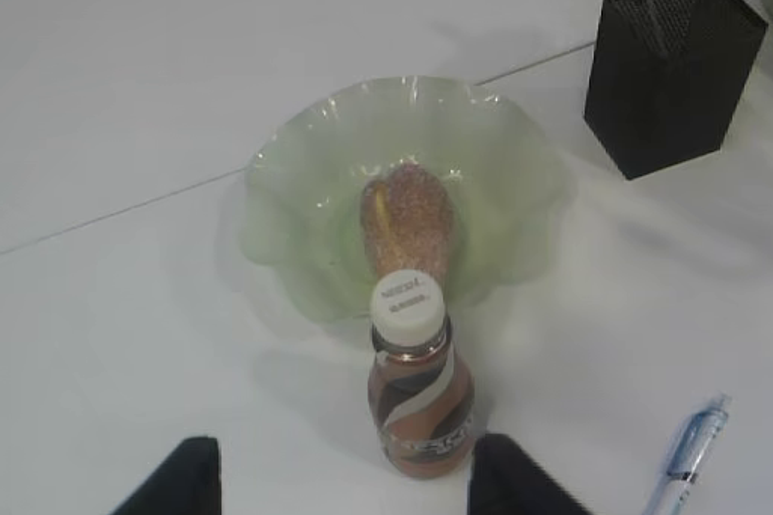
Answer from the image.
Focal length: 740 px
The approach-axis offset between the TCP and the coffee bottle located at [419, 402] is 21.8 centimeters.
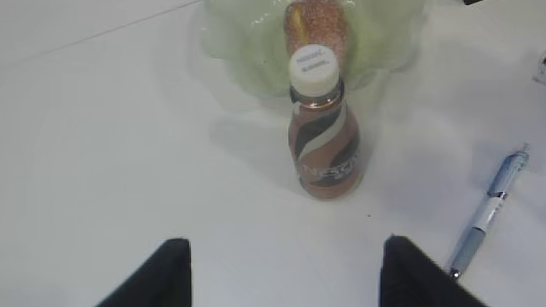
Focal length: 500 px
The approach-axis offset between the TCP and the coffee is 23.4 centimeters.
